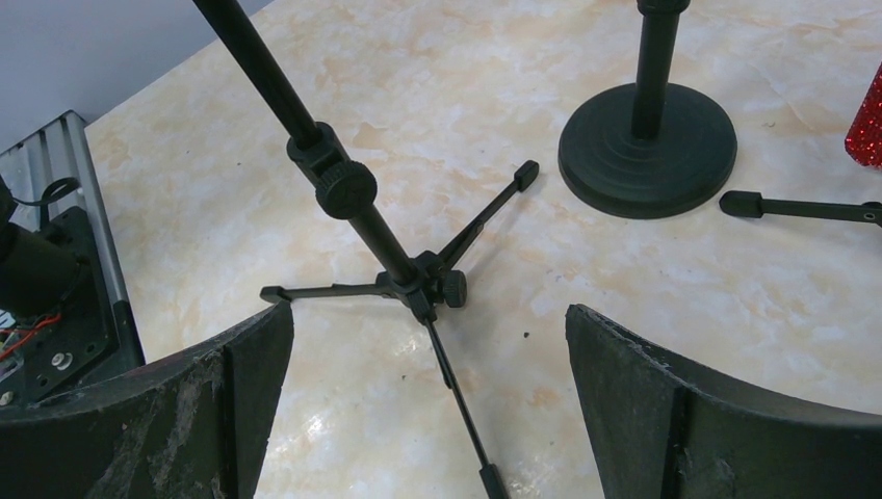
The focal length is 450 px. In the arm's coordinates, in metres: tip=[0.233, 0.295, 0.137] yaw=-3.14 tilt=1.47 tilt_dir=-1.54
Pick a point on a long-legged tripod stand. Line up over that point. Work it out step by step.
Long-legged tripod stand: at (420, 281)
Spot straight below the gripper: (491, 411)
Gap right in the image ≈ -0.028 m
Gap up in the image ≈ 0.060 m
Image right, in the arm's axes = (cos(yaw), sin(yaw)) = (cos(-3.14), sin(-3.14)) = (-1.000, -0.002)
Image up, in the arm's axes = (-sin(yaw), cos(yaw)) = (0.002, -1.000)
Move = gap right × image right + gap up × image up = -0.028 × (-1.000, -0.002) + 0.060 × (0.002, -1.000) = (0.028, -0.060) m
Goal = tip + move = (0.233, 0.295) + (0.028, -0.060) = (0.261, 0.235) m
Length of the move = √(0.028² + (-0.060)²) = 0.066 m
Lined up to begin with (within 0.02 m)? 0.066 ≥ 0.02, so no
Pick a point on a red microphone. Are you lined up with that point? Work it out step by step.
Red microphone: at (861, 150)
Spot straight below the gripper: (491, 411)
Gap right in the image ≈ 0.185 m
Gap up in the image ≈ 0.085 m
Image right, in the arm's axes = (cos(yaw), sin(yaw)) = (cos(-3.14), sin(-3.14)) = (-1.000, -0.002)
Image up, in the arm's axes = (-sin(yaw), cos(yaw)) = (0.002, -1.000)
Move = gap right × image right + gap up × image up = 0.185 × (-1.000, -0.002) + 0.085 × (0.002, -1.000) = (-0.185, -0.085) m
Goal = tip + move = (0.233, 0.295) + (-0.185, -0.085) = (0.048, 0.210) m
Length of the move = √((-0.185)² + (-0.085)²) = 0.204 m
Lined up (within 0.02 m)? 0.204 ≥ 0.02, so no
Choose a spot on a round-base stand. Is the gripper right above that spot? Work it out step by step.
Round-base stand: at (644, 179)
Spot straight below the gripper: (491, 411)
Gap right in the image ≈ 0.107 m
Gap up in the image ≈ 0.128 m
Image right, in the arm's axes = (cos(yaw), sin(yaw)) = (cos(-3.14), sin(-3.14)) = (-1.000, -0.002)
Image up, in the arm's axes = (-sin(yaw), cos(yaw)) = (0.002, -1.000)
Move = gap right × image right + gap up × image up = 0.107 × (-1.000, -0.002) + 0.128 × (0.002, -1.000) = (-0.107, -0.128) m
Goal = tip + move = (0.233, 0.295) + (-0.107, -0.128) = (0.126, 0.167) m
Length of the move = √((-0.107)² + (-0.128)²) = 0.167 m
Lined up (within 0.02 m)? 0.167 ≥ 0.02, so no
